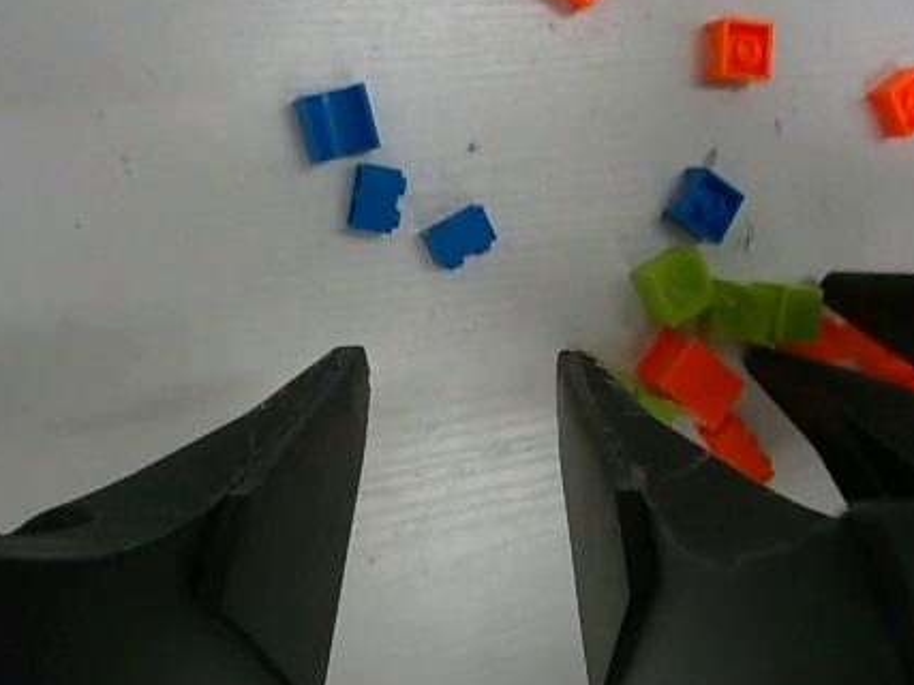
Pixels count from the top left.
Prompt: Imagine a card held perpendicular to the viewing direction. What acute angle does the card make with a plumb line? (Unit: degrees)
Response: 70

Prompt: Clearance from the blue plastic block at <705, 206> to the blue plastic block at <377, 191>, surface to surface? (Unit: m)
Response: 0.073

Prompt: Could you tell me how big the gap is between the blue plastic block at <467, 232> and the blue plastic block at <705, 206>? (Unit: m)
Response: 0.051

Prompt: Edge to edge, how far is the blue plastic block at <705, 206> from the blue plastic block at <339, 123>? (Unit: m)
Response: 0.081

